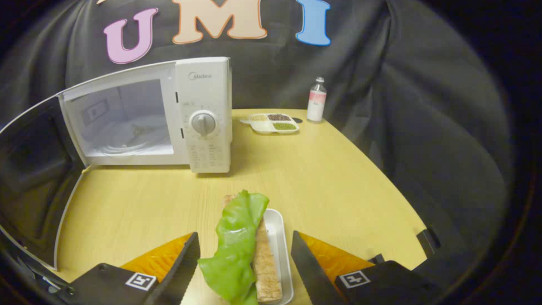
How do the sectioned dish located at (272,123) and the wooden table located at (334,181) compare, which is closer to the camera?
the wooden table

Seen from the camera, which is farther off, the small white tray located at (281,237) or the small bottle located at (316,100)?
the small bottle

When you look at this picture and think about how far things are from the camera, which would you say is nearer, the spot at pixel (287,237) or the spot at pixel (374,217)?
the spot at pixel (287,237)

